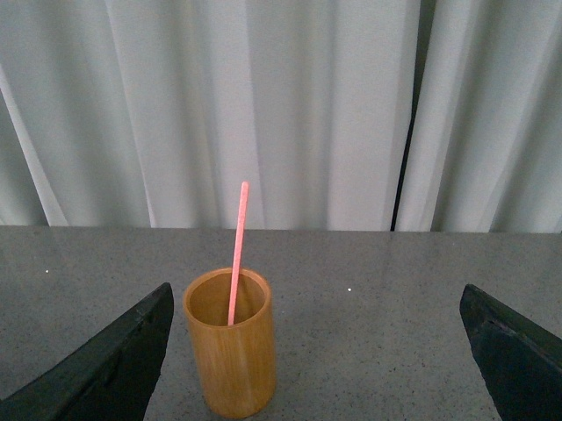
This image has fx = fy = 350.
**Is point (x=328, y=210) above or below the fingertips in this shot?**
above

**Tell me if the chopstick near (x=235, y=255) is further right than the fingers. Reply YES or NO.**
NO

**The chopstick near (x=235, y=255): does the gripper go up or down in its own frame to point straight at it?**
down

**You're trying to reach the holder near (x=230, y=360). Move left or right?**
left

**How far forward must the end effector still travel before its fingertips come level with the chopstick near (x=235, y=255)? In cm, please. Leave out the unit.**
20.2

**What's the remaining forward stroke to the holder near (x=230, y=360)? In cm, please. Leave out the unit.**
12.2

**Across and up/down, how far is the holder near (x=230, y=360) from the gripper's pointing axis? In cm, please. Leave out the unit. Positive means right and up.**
[-5.2, -19.1]

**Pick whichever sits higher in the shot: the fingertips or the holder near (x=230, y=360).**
the fingertips

